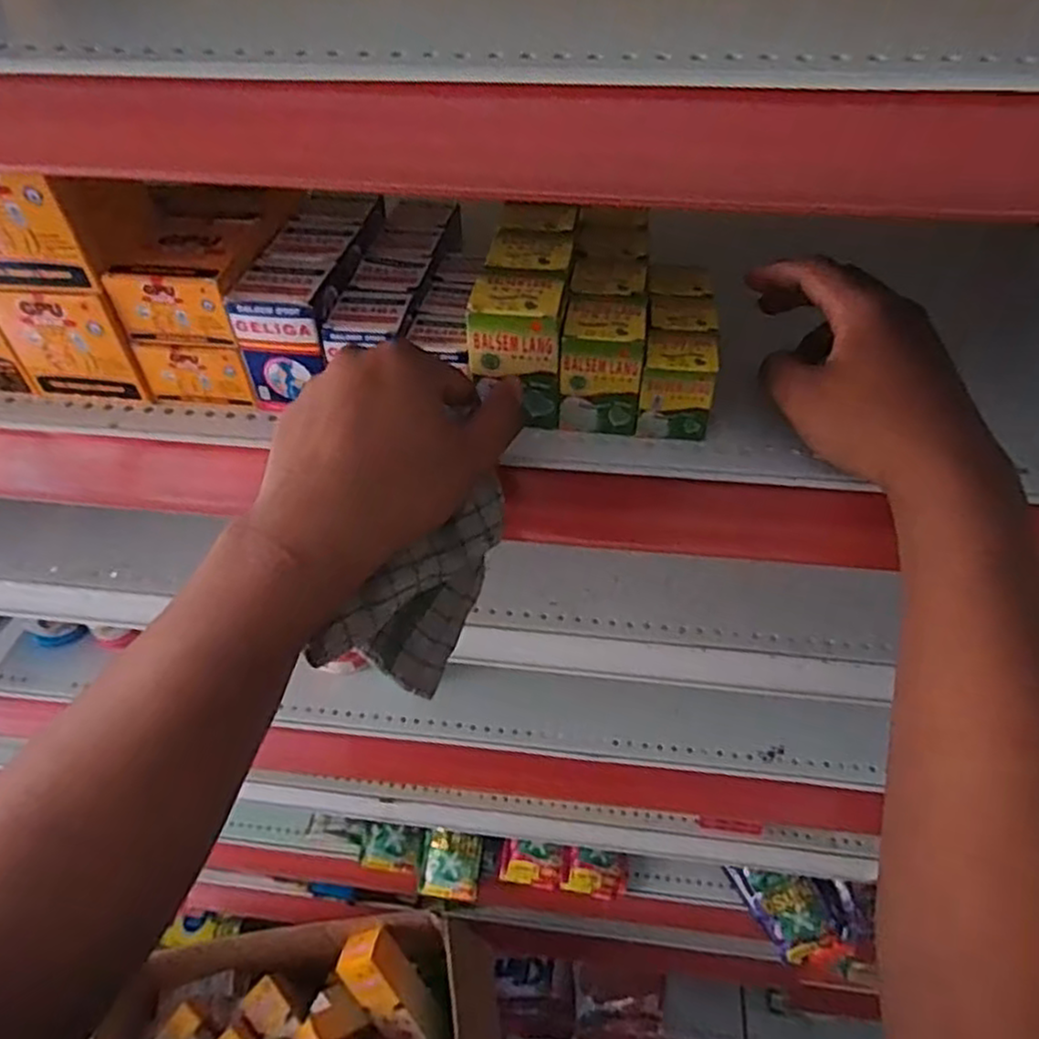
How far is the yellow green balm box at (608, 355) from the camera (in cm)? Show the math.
Opposite edges: (606, 297), (596, 432)
Actual size: about 7.3 cm
Size in pixels = sqrt((606 - 596)^2 + (432 - 297)^2) = 135 px
Focal length: about 720 px
Depth = focal length * actual size / size in pixels = 720 * 7.3 / 135 = 38.9 cm
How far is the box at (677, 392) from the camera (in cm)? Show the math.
Opposite edges: (686, 332), (670, 440)
Actual size: about 5.8 cm
Size in pixels = sqrt((686 - 670)^2 + (440 - 332)^2) = 109 px
Depth = focal length * actual size / size in pixels = 720 * 5.8 / 109 = 38.3 cm
